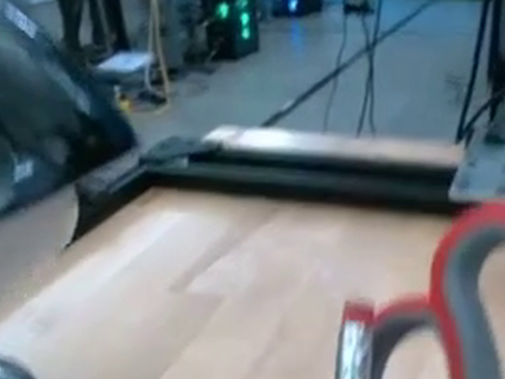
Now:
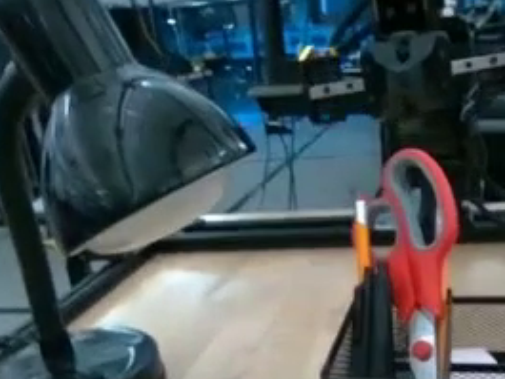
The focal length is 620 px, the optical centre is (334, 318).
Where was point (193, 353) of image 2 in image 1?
out of view
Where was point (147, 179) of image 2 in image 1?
out of view
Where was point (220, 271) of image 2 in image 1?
[220, 234]
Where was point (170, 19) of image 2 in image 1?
out of view
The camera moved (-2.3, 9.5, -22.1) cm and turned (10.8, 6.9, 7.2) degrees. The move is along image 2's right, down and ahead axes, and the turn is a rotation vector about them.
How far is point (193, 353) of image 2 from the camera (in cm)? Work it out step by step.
Same point in image 1: out of view, so can't triangulate
Depth ≈ 52.4 cm
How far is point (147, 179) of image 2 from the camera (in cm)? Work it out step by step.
Same point in image 1: out of view, so can't triangulate
Depth ≈ 33.0 cm
